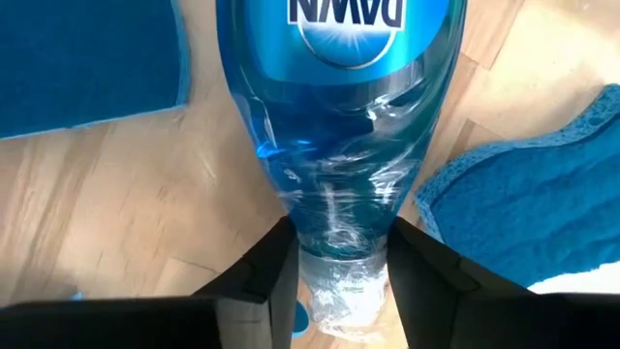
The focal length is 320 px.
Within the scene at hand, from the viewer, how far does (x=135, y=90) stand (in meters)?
0.092

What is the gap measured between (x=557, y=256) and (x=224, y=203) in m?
0.140

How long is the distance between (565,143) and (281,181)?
0.121m

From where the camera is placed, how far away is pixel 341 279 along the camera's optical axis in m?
0.095

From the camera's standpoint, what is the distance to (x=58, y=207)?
0.349 ft

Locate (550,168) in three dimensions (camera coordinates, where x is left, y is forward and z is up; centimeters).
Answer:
(-9.5, 12.7, 0.3)

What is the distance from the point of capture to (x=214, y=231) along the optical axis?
0.118m

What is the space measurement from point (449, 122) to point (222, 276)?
0.106 m

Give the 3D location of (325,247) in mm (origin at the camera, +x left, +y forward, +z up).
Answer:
(-3, 90, -21)

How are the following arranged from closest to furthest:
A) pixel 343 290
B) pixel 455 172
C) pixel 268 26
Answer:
pixel 268 26 < pixel 343 290 < pixel 455 172

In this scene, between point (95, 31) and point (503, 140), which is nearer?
point (95, 31)

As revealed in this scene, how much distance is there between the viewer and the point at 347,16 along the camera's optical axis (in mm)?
65

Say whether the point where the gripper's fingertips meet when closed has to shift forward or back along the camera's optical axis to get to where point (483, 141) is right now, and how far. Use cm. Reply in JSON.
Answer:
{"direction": "forward", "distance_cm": 2.4}

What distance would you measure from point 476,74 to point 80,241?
0.163 metres

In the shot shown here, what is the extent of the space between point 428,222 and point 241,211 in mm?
73

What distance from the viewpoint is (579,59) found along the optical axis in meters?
0.135

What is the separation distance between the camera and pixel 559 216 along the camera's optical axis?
13.0cm

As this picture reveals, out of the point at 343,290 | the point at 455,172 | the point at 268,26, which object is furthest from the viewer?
the point at 455,172

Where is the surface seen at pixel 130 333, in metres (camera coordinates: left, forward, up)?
(0.022, 0.036, -0.018)

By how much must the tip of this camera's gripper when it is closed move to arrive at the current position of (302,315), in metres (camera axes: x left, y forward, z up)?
(0.016, 0.018, -0.038)

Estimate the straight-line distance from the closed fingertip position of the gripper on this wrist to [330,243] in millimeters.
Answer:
21

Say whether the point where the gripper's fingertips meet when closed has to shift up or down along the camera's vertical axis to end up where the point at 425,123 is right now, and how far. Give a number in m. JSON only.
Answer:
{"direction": "up", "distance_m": 0.032}

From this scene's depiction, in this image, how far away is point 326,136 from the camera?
2.97 inches

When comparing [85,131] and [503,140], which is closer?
[85,131]

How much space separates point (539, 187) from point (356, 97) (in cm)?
10.2

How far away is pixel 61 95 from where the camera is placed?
8.8cm

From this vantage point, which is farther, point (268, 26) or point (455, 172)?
point (455, 172)
